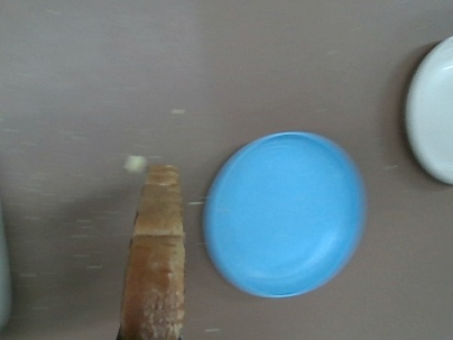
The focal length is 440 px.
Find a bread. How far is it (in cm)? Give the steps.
Position in the image: (154, 292)
Endpoints: (126, 267), (183, 268)
Span in pixels = √((183 - 126)² + (268 - 267)²) = 57 px
Physical span ≈ 1.8 cm
Distance from the camera = focal length · physical span / span in pixels = 440 · 1.8 / 57 = 13.9 cm
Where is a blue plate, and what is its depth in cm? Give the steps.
Position in the image: (285, 209)
Endpoints: (284, 132), (284, 295)
Span in pixels = 295 - 132 = 163 px
Physical span ≈ 19.9 cm
Distance from the camera = focal length · physical span / span in pixels = 440 · 19.9 / 163 = 53.7 cm
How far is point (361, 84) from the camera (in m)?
0.540
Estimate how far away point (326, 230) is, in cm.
54.7
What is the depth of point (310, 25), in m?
0.514
